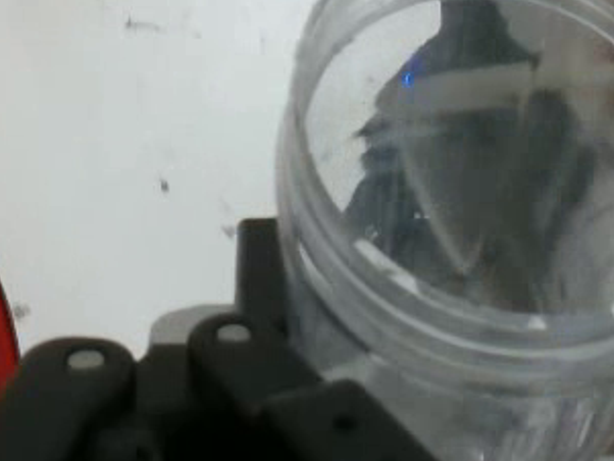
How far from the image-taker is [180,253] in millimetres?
527

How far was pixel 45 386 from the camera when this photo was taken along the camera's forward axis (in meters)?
0.14

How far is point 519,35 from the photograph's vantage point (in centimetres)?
19.0

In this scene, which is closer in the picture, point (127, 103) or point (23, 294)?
point (23, 294)

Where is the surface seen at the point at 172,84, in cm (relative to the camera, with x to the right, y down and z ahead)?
(-5.9, -6.4, 53.8)

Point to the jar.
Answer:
(515, 190)

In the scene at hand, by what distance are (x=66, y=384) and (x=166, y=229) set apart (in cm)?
38.5

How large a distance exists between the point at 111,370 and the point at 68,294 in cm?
33.7

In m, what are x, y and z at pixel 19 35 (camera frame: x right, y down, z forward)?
(-0.111, -0.075, 0.468)

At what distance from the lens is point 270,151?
588 millimetres

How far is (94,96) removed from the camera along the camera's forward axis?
49.7 cm

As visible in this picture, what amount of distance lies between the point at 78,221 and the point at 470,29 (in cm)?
31.4

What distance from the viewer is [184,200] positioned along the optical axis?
534 mm

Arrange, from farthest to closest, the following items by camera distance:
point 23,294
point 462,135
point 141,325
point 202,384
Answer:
point 141,325, point 23,294, point 462,135, point 202,384

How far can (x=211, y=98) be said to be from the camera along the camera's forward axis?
557 mm

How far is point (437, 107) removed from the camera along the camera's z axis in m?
0.20

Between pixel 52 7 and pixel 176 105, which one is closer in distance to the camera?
pixel 52 7

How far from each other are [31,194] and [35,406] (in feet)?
1.12
